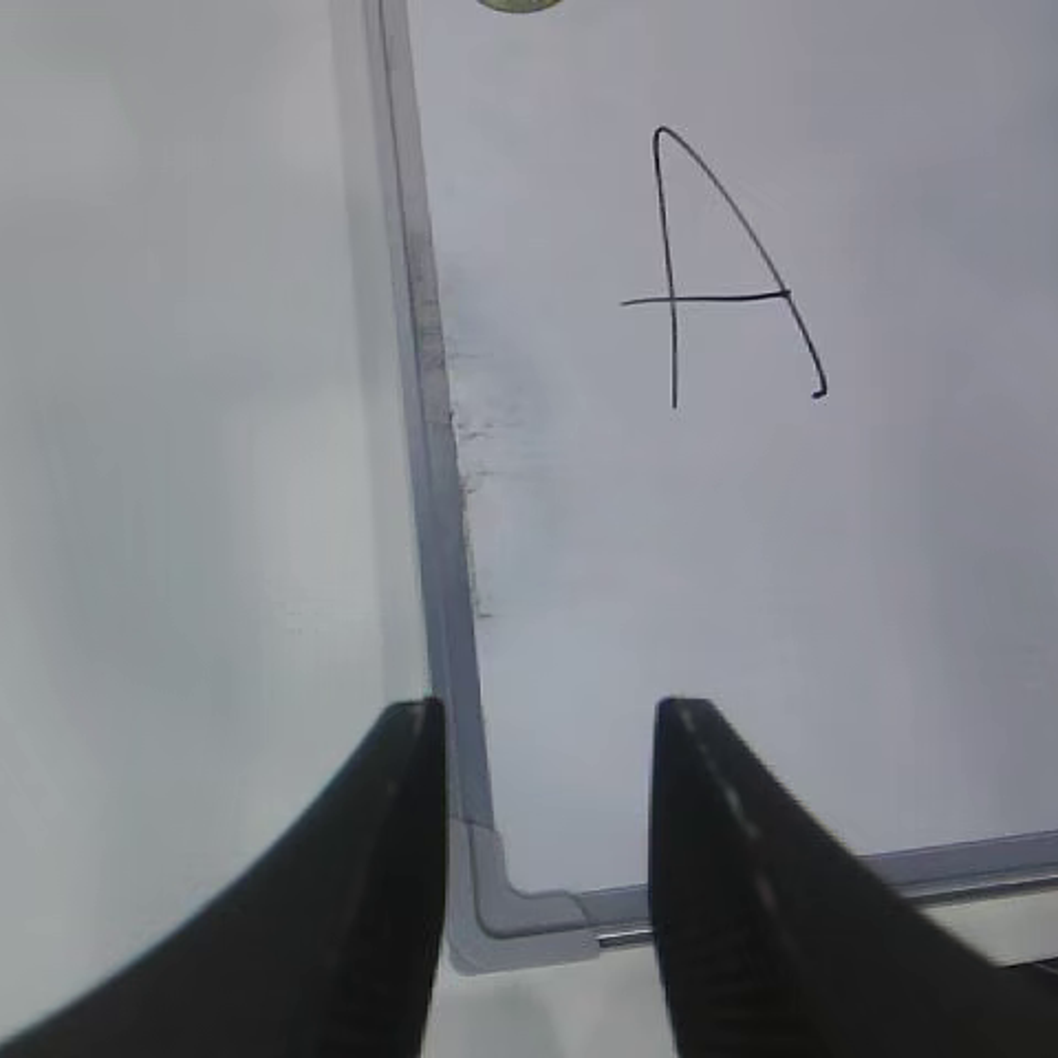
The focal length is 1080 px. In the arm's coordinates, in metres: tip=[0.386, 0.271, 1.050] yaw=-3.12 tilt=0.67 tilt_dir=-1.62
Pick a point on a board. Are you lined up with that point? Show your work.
Board: at (585, 574)
Spot straight below the gripper: (493, 825)
Gap right in the picture: about 0.031 m
Gap up in the picture: about 0.084 m
Picture right, in the arm's axes = (cos(yaw), sin(yaw)) = (cos(-3.12), sin(-3.12)) = (-1.000, -0.022)
Picture up, in the arm's axes = (-sin(yaw), cos(yaw)) = (0.022, -1.000)
Move = gap right * picture right + gap up * picture up = 0.031 * (-1.000, -0.022) + 0.084 * (0.022, -1.000) = (-0.029, -0.085) m
Target = tip + move = (0.386, 0.271) + (-0.029, -0.085) = (0.357, 0.186) m
Distance to move = sqrt((-0.029)^2 + (-0.085)^2) = 0.090 m
Lined up (within 0.02 m)? 0.090 >= 0.02, so no
